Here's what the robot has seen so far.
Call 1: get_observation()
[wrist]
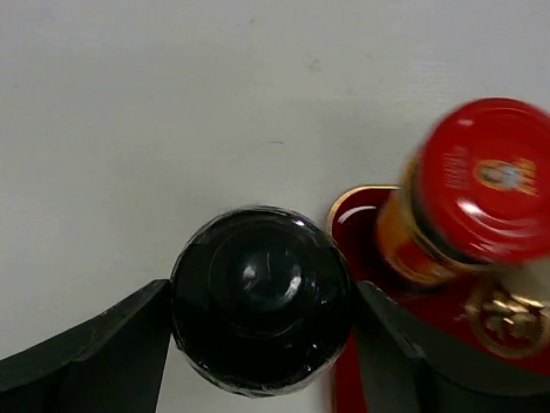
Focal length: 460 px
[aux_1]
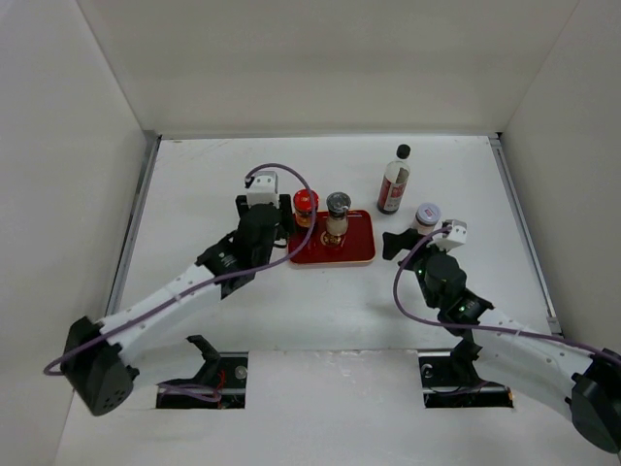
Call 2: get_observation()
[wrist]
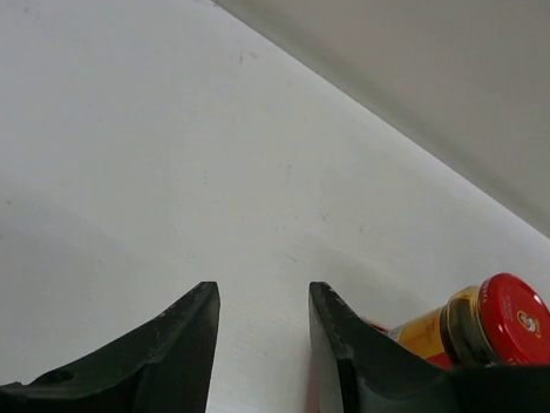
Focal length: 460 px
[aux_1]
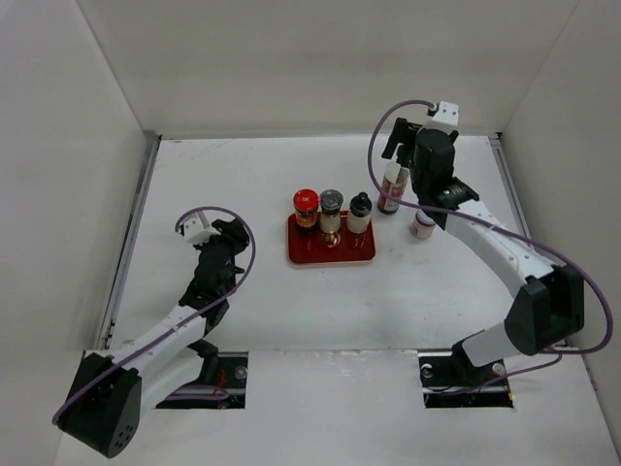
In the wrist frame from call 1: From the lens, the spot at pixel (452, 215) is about seventeen centimetres away.
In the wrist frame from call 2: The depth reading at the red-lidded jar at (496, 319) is twenty-five centimetres.
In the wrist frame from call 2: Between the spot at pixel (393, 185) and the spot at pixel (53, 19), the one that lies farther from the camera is the spot at pixel (393, 185).
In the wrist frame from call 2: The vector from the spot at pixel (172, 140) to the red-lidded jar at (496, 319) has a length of twenty-seven centimetres.
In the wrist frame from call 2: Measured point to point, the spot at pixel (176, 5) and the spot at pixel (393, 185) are thirty centimetres apart.
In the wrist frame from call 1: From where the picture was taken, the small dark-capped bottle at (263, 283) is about thirteen centimetres away.
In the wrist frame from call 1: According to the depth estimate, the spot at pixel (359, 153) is thirty-three centimetres from the camera.
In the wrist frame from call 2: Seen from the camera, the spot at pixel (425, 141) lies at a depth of sixty-four centimetres.
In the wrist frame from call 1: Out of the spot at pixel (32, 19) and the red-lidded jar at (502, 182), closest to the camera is the red-lidded jar at (502, 182).
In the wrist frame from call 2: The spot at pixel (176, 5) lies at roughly forty-eight centimetres from the camera.
